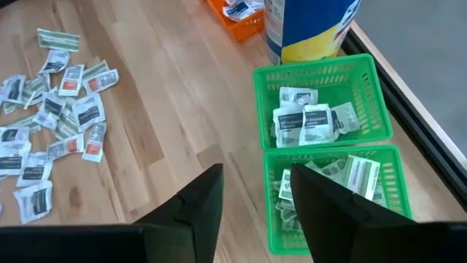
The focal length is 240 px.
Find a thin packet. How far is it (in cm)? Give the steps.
Position in the image: (93, 153)
Edges: (91, 160), (102, 122)
Apparent size = sqrt((102 - 91)**2 + (160 - 122)**2) = 40 px
Actual size ~ 6.2 cm
Distance from the camera = focal length * actual size / apparent size = 240 * 6.2 / 40 = 37.2 cm
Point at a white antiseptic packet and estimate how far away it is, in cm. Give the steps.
Position in the image: (88, 107)
Edges: (74, 116), (103, 107)
Apparent size = sqrt((103 - 74)**2 + (116 - 107)**2) = 30 px
Actual size ~ 5.1 cm
Distance from the camera = focal length * actual size / apparent size = 240 * 5.1 / 30 = 40.8 cm
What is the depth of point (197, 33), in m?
0.41
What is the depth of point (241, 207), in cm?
32.3
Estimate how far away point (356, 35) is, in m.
0.35
